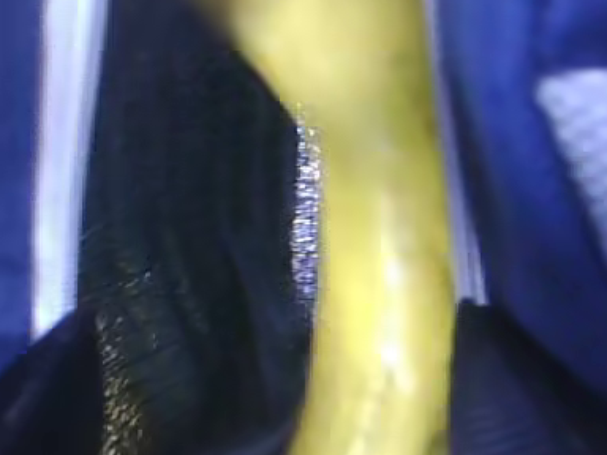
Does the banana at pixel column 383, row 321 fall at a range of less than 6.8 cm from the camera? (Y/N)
N
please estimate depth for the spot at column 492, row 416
10.2 cm
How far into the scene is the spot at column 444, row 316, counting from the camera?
12.1 cm
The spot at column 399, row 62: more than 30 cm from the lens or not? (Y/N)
N
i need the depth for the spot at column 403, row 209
11.7 cm
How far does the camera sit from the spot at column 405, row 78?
11.3 cm
